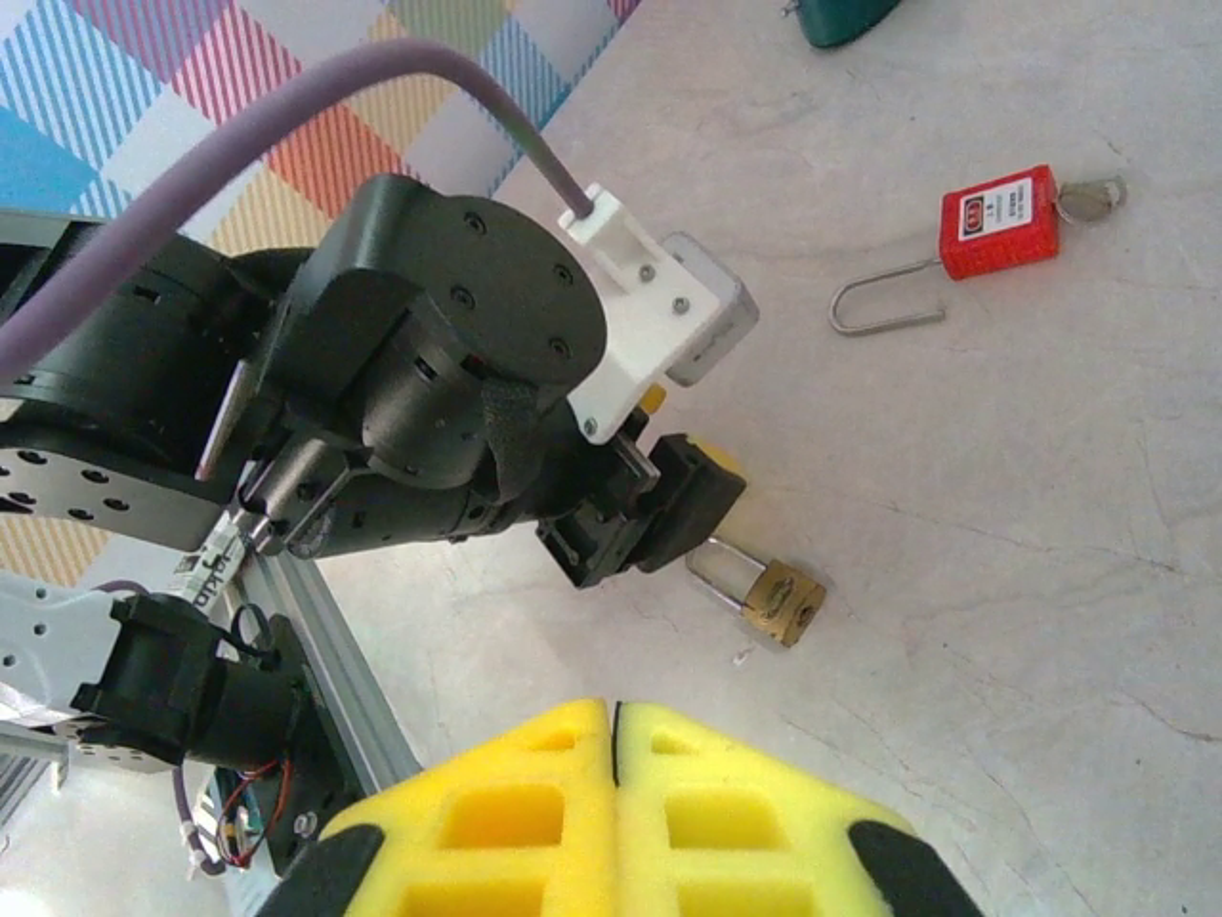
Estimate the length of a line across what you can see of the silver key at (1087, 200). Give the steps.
Real size ≈ 2.8 cm
Edges: (1056, 200), (1125, 200)
Apparent size = 1125 − 1056 = 69 px
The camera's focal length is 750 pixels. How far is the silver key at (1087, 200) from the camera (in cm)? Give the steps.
Depth = focal length × real size / apparent size = 750 × 2.8 / 69 = 30.4 cm
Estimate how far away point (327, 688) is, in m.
0.494
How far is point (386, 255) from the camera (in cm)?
16.4
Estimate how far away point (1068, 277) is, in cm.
31.9
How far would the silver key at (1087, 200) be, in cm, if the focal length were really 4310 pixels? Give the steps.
Depth = focal length × real size / apparent size = 4310 × 2.8 / 69 = 174.9 cm
